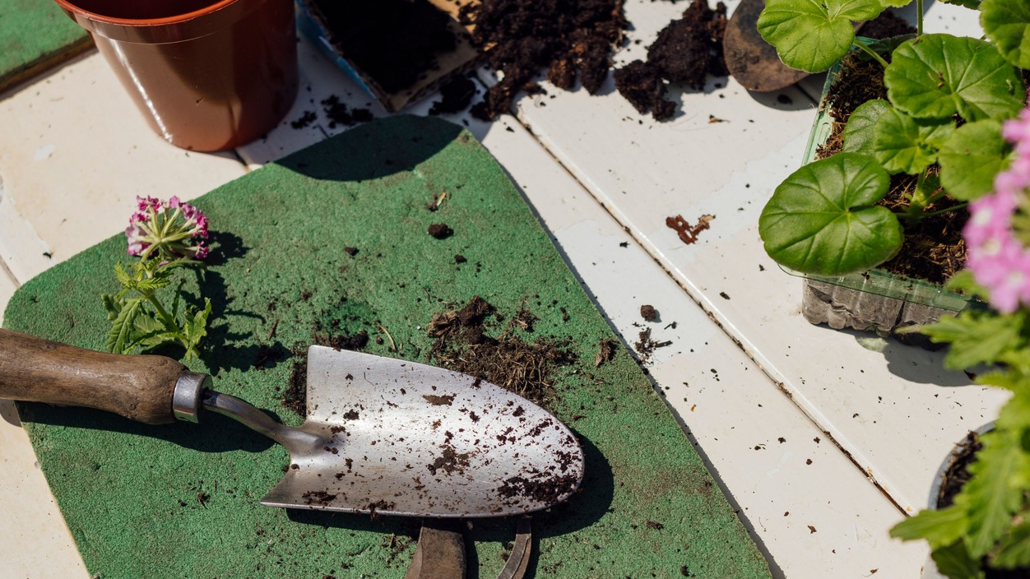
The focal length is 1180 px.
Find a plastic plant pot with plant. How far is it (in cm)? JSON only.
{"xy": [884, 146], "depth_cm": 47.8}
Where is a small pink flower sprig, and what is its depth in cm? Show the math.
Position in the image: (153, 275)
Endpoints: (148, 349), (170, 197)
Size in pixels = sqrt((170 - 148)^2 + (349 - 197)^2) = 154 px
Real size ≈ 7.5 cm
Distance = focal length * real size / size in pixels = 1180 * 7.5 / 154 = 57.5 cm
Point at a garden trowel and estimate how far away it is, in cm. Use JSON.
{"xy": [342, 426], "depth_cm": 55.1}
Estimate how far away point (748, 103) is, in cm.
63.3
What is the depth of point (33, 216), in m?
0.629
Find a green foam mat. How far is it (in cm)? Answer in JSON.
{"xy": [308, 572], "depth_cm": 54.2}
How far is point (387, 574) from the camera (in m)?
0.538
